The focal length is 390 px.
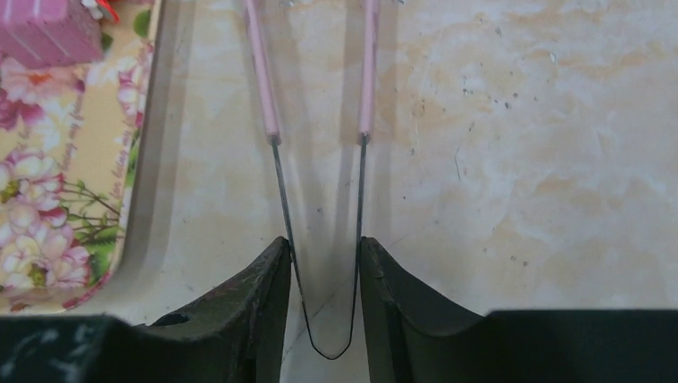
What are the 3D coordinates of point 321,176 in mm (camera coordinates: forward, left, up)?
(172, 8, 7)

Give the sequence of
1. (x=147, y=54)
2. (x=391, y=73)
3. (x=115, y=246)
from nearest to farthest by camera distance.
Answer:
(x=115, y=246), (x=147, y=54), (x=391, y=73)

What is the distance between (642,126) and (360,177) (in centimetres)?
14.3

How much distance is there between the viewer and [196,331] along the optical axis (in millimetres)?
62

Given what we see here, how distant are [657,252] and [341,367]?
148mm

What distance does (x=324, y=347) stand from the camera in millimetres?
153

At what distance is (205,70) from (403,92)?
0.313 feet

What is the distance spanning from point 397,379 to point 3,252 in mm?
165

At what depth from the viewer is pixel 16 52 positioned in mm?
162

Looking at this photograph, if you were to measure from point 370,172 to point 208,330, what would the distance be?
0.121 metres

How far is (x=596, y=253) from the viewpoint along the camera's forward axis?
0.169 metres

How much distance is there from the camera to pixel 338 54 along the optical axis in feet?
0.623

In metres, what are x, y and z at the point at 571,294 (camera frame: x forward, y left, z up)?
(0.163, -0.099, -0.044)

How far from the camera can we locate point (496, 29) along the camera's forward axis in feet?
0.653

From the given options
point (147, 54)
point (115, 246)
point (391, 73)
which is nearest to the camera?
point (115, 246)

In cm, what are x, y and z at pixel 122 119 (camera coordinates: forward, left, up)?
(17.1, 9.7, 3.2)

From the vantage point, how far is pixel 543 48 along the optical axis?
0.197 m

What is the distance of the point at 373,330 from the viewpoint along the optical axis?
120mm

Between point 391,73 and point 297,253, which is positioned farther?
point 391,73

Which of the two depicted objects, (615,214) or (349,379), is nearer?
(349,379)

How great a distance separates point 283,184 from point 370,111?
0.051m

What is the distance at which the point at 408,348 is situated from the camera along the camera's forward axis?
7.0 cm

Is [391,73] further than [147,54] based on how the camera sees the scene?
Yes
